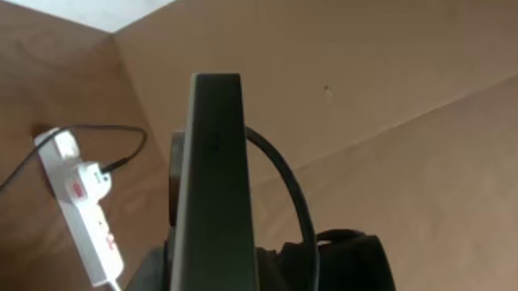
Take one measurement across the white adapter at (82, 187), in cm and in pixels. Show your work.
Physical size ~ 20.4 cm
Edges: (59, 132), (119, 276)
Size in pixels = sqrt((119 - 59)**2 + (276 - 132)**2) = 156 px
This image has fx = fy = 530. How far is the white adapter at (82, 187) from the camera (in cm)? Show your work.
Depth = focal length * physical size / size in pixels = 530 * 20.4 / 156 = 69.3 cm
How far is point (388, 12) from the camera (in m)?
0.973
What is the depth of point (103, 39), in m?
1.066
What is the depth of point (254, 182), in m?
1.035
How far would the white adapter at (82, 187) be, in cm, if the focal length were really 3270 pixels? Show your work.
Depth = focal length * physical size / size in pixels = 3270 * 20.4 / 156 = 427.6 cm
